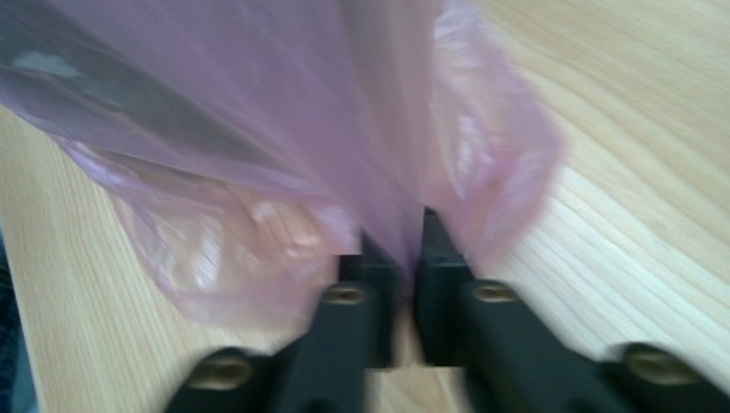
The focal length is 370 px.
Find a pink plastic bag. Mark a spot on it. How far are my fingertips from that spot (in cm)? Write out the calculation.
Where the fingertips would meet: pixel (393, 235), depth: about 11.2 cm
Pink plastic bag: pixel (272, 121), depth: about 16.8 cm
Ahead = object depth - fingertip depth = 16.8 - 11.2 = 5.6 cm
Right of the fingertips: about -5.0 cm
Down from the fingertips: about -4.7 cm
Distance = sqrt(ahead^2 + right^2 + down^2) = sqrt(5.6^2 + (-5.0)^2 + (-4.7)^2) = 8.9 cm
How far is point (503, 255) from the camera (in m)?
0.13
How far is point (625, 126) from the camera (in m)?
0.16
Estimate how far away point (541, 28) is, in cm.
18.8
